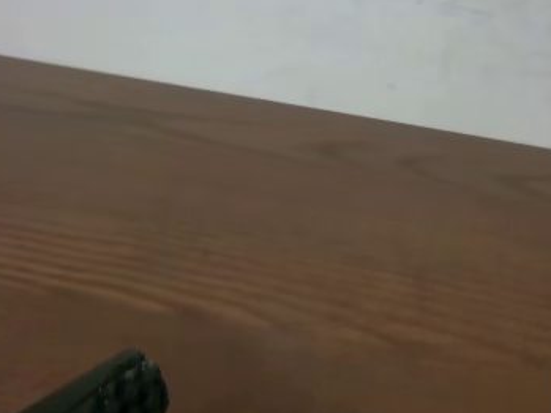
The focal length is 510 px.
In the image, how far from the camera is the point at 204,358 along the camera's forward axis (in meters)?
0.299

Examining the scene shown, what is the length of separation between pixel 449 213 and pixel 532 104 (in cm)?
22.4

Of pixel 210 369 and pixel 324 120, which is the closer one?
pixel 210 369

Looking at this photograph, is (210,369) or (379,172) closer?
(210,369)

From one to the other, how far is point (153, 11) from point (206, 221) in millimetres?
296

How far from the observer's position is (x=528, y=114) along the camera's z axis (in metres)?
0.565

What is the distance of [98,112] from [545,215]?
450 millimetres

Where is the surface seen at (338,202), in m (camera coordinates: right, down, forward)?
(0.056, -0.004, 0.443)

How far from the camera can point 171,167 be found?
46.9 cm

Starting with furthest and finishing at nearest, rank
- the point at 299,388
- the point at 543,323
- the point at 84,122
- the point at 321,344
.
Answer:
the point at 84,122, the point at 543,323, the point at 321,344, the point at 299,388

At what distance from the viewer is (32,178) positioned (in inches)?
17.27

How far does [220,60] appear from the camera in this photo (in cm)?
59.9

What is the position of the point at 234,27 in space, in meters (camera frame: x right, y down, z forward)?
(-0.043, -0.197, 0.576)

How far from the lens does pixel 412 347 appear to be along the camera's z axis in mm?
311

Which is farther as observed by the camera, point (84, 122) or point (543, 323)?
point (84, 122)

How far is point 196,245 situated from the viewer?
381mm

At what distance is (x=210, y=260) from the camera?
36.9 centimetres

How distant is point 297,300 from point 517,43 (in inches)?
15.50

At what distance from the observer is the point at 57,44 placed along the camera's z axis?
62.5cm

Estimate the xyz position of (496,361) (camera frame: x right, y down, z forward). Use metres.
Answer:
(0.138, 0.098, 0.303)

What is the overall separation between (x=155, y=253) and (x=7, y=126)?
9.12 inches

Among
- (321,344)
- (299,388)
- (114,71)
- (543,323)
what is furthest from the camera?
(114,71)

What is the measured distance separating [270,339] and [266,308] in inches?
1.02
